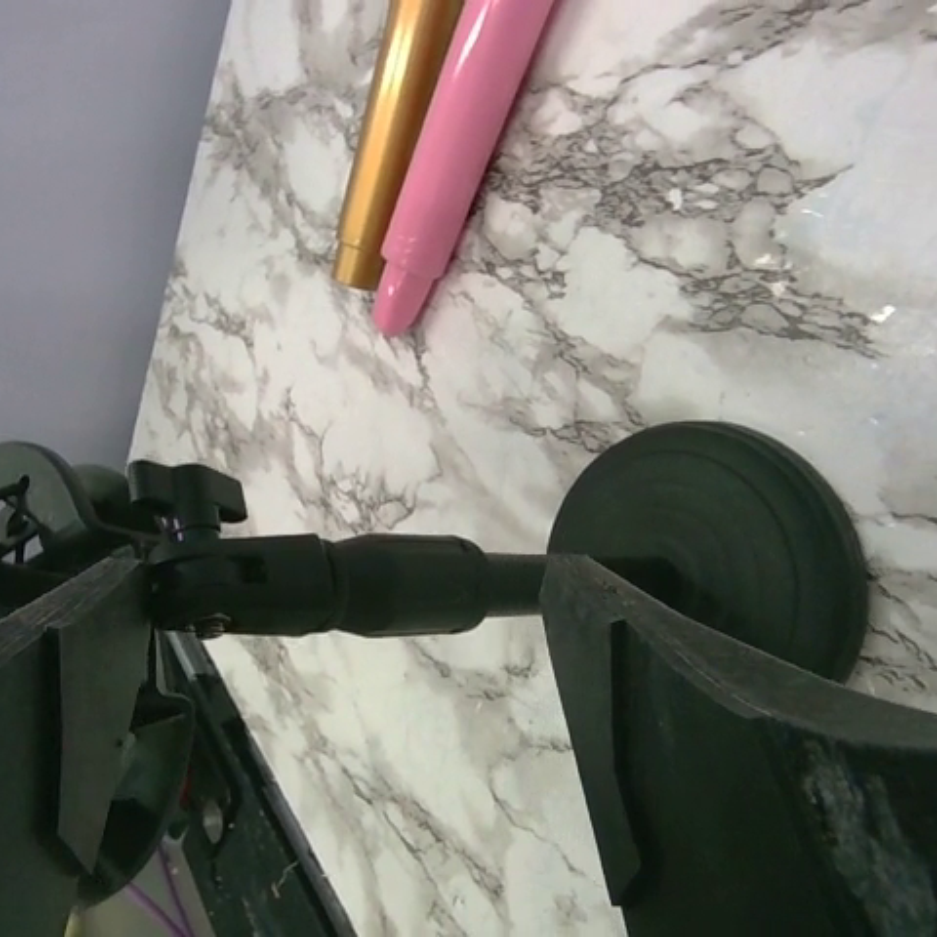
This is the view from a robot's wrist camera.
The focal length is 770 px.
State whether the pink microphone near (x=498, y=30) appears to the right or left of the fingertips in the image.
Right
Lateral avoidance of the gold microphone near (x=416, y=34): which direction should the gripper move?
Left
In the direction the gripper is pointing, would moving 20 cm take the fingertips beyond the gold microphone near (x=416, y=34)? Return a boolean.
False
